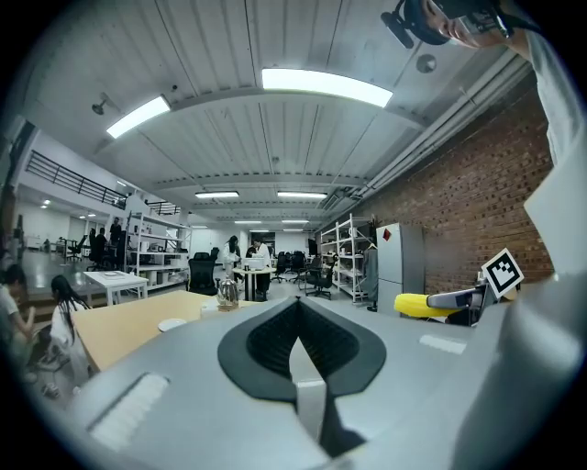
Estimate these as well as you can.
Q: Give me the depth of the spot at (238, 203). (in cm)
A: Around 465.5 cm
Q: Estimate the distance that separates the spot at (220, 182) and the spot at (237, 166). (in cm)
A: Around 61.4 cm
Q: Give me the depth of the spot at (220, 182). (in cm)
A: Around 286.4 cm
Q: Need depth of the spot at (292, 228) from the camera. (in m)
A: Around 5.618 m
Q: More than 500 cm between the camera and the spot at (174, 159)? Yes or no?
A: No
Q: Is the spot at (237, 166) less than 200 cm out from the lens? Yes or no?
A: No
